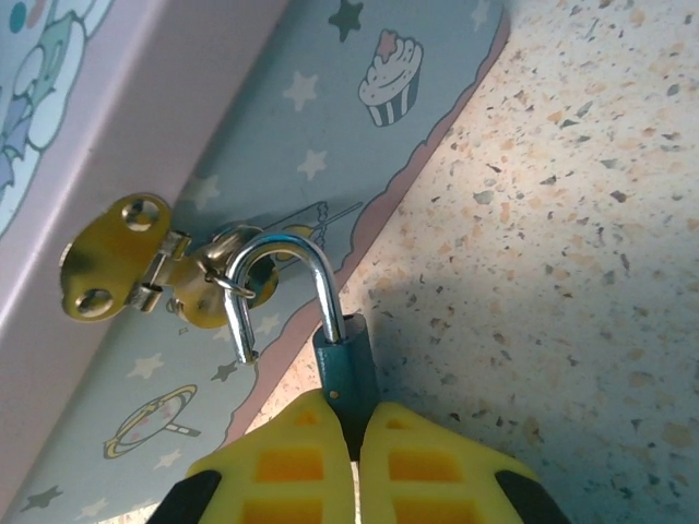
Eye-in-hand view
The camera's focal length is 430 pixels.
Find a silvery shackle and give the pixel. (282, 249)
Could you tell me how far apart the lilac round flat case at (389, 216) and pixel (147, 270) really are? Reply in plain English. I can't answer that: there isn't a lilac round flat case in the photo.
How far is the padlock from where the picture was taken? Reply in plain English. The distance from the camera to the padlock is 84 mm.
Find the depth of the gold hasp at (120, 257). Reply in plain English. The z-distance from the camera to the gold hasp at (120, 257) is 64 mm.
